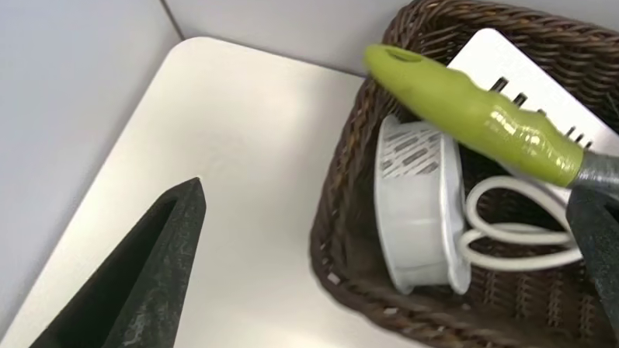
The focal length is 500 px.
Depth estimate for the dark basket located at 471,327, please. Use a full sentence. Looking through the camera, the dark basket located at 471,327 is about 22.9 cm away.
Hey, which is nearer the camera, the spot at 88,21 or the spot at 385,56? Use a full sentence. Of the spot at 88,21 and the spot at 385,56, nearest the camera position is the spot at 385,56.
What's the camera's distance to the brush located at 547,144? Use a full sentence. In camera coordinates, the brush located at 547,144 has a depth of 23.5 cm.
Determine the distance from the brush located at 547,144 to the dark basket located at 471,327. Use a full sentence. The real-world distance between the brush located at 547,144 and the dark basket located at 471,327 is approximately 9.5 cm.
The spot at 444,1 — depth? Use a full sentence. The range from the camera to the spot at 444,1 is 31.0 cm.
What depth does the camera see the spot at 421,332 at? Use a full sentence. From the lens, the spot at 421,332 is about 23.3 cm away.
